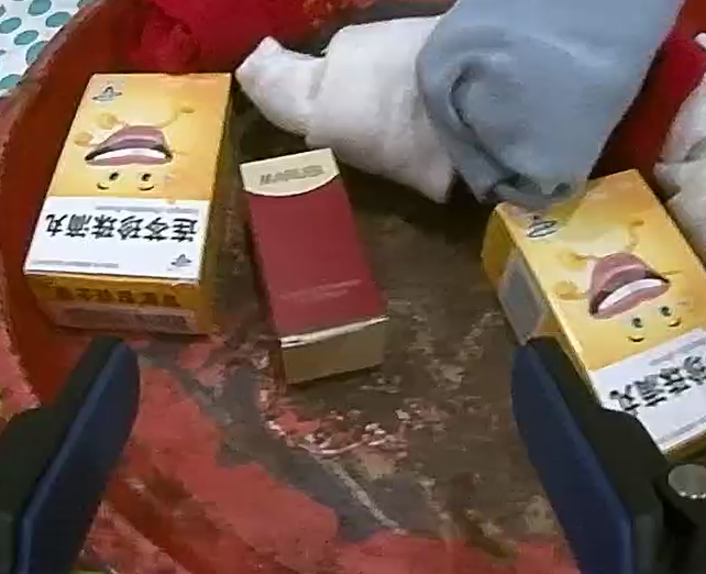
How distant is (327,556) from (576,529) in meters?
0.092

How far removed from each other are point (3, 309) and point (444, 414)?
121 millimetres

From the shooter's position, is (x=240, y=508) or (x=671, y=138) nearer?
(x=240, y=508)

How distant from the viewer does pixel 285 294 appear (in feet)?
0.572

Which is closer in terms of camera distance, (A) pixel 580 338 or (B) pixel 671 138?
(A) pixel 580 338

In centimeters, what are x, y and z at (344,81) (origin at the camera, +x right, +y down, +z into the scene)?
(-0.2, -6.2, 19.8)

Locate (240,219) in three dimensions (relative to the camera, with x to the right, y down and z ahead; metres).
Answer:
(-0.037, -0.022, 0.222)

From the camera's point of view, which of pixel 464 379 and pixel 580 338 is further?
pixel 464 379

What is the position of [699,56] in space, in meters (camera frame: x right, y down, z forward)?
(0.114, -0.069, 0.189)

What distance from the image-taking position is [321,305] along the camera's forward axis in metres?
0.173

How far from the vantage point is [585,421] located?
9.3cm

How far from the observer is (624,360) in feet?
0.537

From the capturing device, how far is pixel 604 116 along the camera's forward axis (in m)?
0.169

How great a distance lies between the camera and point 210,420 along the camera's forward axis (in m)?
0.184

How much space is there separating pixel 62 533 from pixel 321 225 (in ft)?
0.399

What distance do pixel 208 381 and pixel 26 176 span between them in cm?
8.6

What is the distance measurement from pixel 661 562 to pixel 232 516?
0.121m

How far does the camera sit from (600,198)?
0.633 feet

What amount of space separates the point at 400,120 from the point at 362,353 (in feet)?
0.231

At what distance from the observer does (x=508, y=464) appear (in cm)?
17.9

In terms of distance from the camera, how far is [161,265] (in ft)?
0.573
